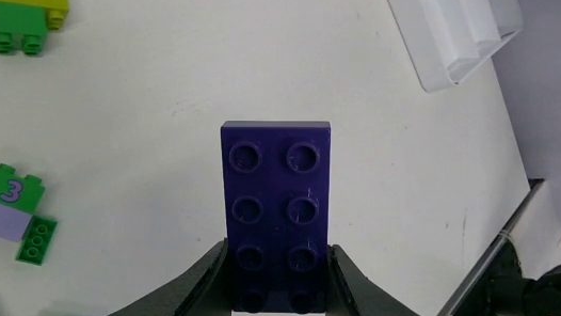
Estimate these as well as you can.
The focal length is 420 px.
**Question:** A list sorted from nearest to farthest from the camera puts the purple brick at x=274, y=161 before the small green brick at x=35, y=243. Is that order correct or wrong?
**Answer:** correct

**Question:** Suppose the image is mirrored so that its left and right trade places. Is the small green brick at x=35, y=243 then on the left or right side?
**Answer:** right

**Question:** If this scene were split into depth-ordered layers for compositing, would the layer for the small green brick at x=35, y=243 sit below the layer for the purple brick at x=274, y=161?
**Answer:** yes

**Question:** Which way should a virtual pan shift the view, right or left, so that the small green brick at x=35, y=243 drifts toward the centre?
**Answer:** left

**Question:** Zoomed in at the bottom of this image and scrolling up, which of the purple brick at x=274, y=161 or the small green brick at x=35, y=243 comes into view first?
**Answer:** the small green brick

